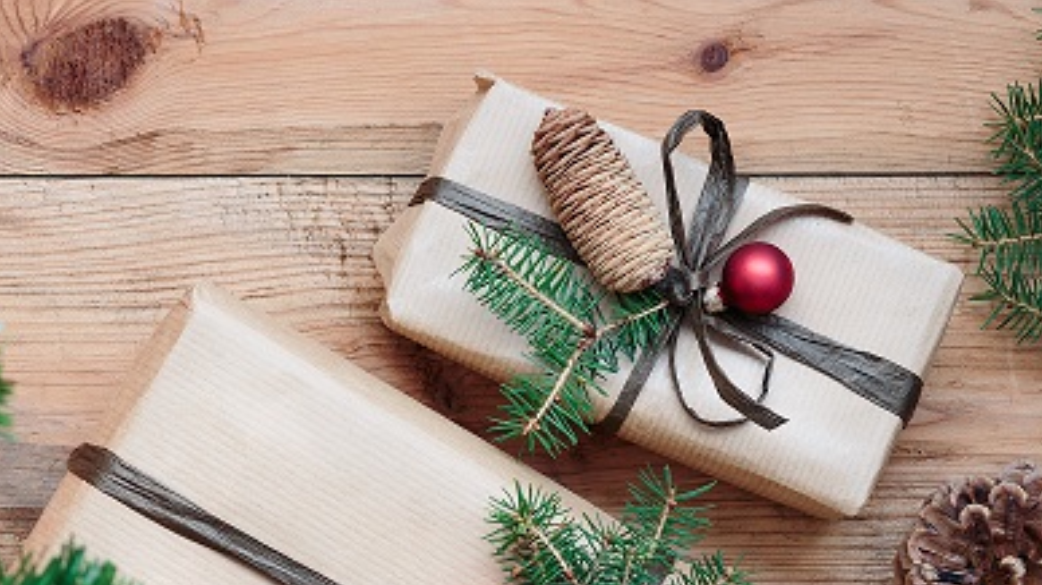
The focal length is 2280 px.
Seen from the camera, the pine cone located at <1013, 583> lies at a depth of 64.6 centimetres.
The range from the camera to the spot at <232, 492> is 62.2 centimetres.
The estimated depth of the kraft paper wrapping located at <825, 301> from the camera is 64.8 centimetres.
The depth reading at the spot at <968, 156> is 70.1 centimetres.
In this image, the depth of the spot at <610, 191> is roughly 63.1 centimetres.
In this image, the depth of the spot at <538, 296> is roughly 62.9 centimetres.
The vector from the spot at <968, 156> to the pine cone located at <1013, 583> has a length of 13.8 centimetres.
